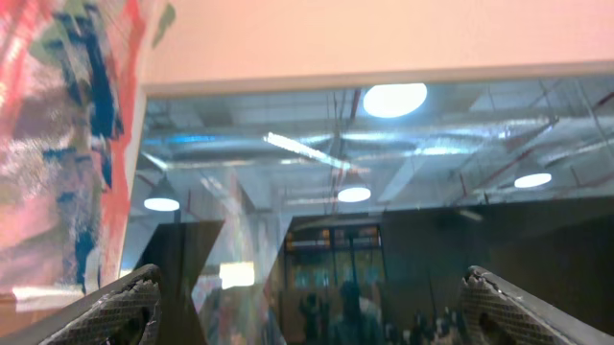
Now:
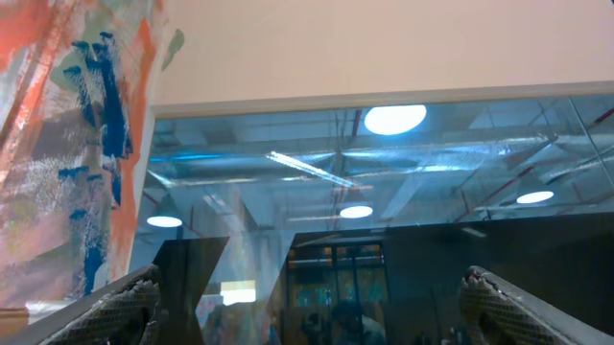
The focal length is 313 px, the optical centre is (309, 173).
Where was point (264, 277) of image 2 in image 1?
[262, 259]
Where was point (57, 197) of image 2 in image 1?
[42, 180]
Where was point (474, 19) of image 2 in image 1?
out of view
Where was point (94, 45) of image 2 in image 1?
[77, 18]
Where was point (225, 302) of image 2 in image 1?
[223, 285]
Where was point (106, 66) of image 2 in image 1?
[91, 41]
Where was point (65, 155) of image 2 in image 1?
[49, 135]
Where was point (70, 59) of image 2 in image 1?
[51, 33]
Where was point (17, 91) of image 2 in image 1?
out of view
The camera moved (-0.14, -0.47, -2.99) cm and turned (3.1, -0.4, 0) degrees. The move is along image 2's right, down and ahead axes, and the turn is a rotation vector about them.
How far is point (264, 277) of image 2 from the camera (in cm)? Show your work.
In image 1: (262, 259)
Lens distortion: small
Corrected for the turn = (262, 259) rotated by (-3.1, 0.4, 0) degrees = (263, 277)
Disparity in x = 263 - 264 = -1 px, too small to triangulate
Depth by eye: about 95.5 cm
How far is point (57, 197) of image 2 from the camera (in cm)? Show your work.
In image 1: (42, 180)
Lens distortion: small
Corrected for the turn = (42, 180) rotated by (-3.1, 0.4, 0) degrees = (45, 197)
Disparity in x = 45 - 57 = -12 px
Pixels from centre = 45 - 309 = -264 px
Depth = (focal length * move right - pixels from centre * move ahead) / disparity = (313 * (-0.14) - (-264) * (-2.99)) / (-12) = (-43.82 - 789.36) / (-12) = -833.18 / (-12) = 69.4 cm
